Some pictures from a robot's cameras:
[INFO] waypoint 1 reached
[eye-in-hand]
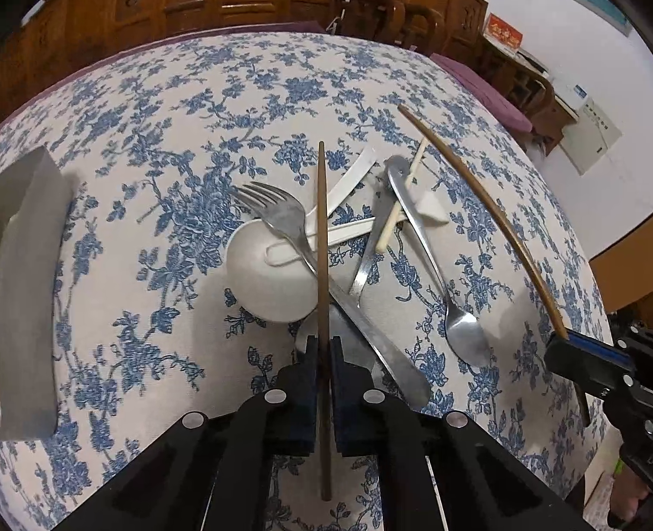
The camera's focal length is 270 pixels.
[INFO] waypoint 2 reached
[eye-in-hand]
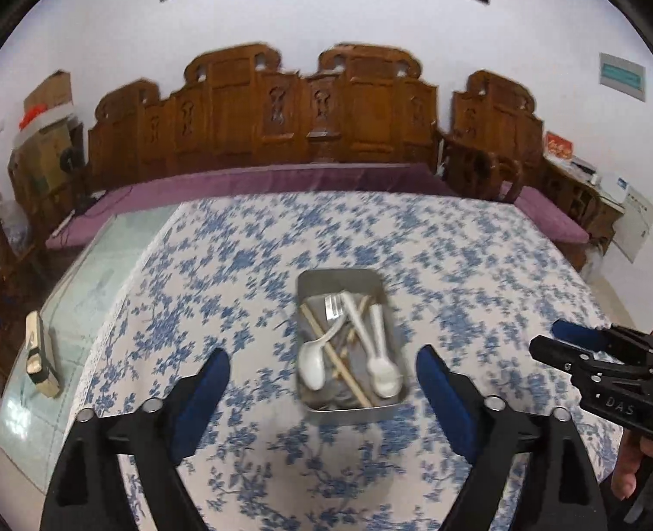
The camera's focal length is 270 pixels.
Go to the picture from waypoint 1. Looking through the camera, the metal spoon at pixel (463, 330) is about 0.158 m away.
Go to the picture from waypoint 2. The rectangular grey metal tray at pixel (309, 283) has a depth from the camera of 0.395 m.
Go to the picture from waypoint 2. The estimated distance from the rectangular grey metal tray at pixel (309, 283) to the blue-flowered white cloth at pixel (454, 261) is 0.300 m.
